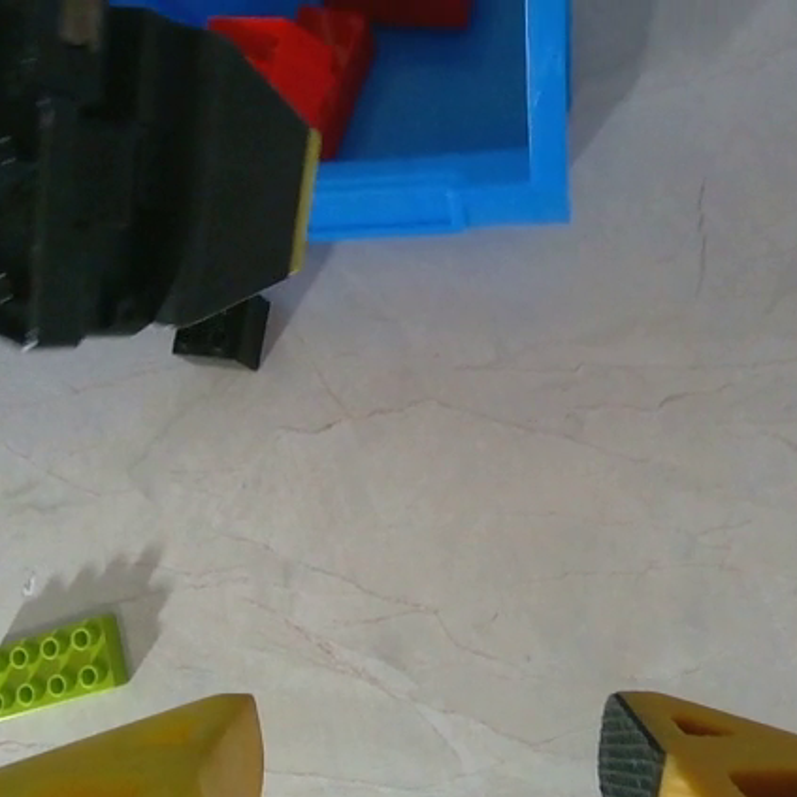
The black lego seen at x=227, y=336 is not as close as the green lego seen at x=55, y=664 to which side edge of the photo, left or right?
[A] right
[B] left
[B] left
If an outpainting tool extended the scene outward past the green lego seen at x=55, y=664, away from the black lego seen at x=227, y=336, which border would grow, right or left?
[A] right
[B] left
[B] left
